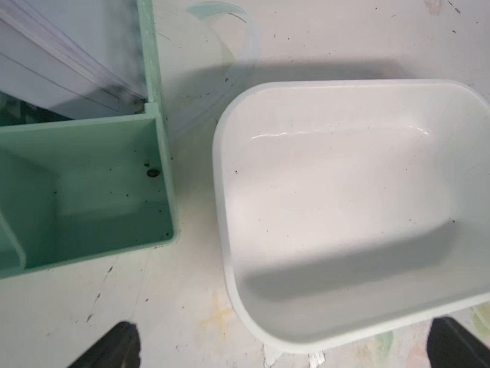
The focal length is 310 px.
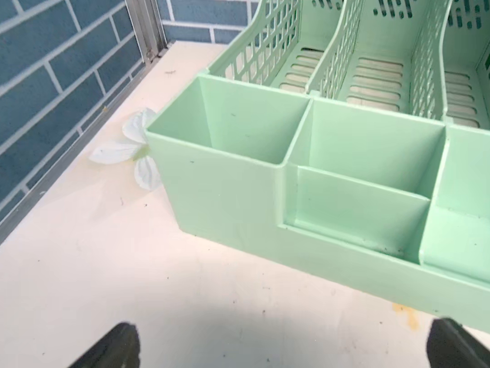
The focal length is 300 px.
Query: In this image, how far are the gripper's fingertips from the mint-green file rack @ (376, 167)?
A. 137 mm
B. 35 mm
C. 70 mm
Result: A
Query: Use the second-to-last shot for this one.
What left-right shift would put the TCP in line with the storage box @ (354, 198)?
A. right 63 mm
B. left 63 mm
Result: A
